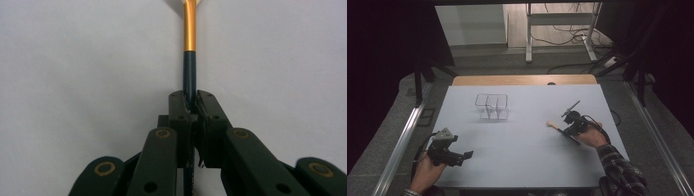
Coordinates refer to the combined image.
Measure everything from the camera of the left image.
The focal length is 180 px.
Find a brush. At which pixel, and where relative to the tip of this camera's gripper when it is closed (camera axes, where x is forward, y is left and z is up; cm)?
[188,61], offset (-1.3, 0.0, 2.7)

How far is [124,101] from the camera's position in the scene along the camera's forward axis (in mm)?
117

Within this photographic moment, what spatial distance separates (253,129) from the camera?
11.0 cm

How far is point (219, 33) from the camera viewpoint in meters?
0.114

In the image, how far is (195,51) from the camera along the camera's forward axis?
0.369 ft

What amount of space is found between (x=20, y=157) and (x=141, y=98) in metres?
0.094

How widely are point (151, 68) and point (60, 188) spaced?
101 mm

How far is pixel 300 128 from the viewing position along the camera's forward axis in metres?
0.107

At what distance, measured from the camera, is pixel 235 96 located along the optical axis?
11.1 centimetres

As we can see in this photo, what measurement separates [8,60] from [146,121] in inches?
4.26

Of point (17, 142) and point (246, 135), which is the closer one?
point (246, 135)

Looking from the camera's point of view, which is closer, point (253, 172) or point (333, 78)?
point (253, 172)

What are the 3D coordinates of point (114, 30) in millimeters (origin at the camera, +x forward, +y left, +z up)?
(120, 40, 45)

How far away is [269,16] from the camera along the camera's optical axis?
11.1cm

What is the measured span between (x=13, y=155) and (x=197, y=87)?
13.5cm

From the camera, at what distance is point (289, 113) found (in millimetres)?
108

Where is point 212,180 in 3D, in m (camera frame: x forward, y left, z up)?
(0.103, -0.023, -0.048)
